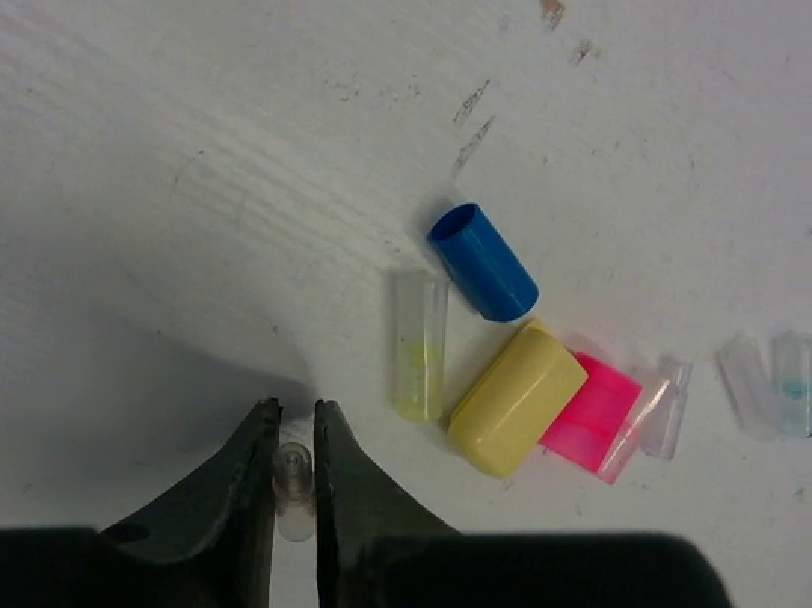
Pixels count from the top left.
How far sideways must you move the gripper to be aligned with the yellow highlighter located at (x=525, y=388)?
About 5.9 cm right, I think.
how far left or right do the fingers have to go to be in line with the glossy blue cap located at (x=488, y=273)
Something like 4.6 cm right.
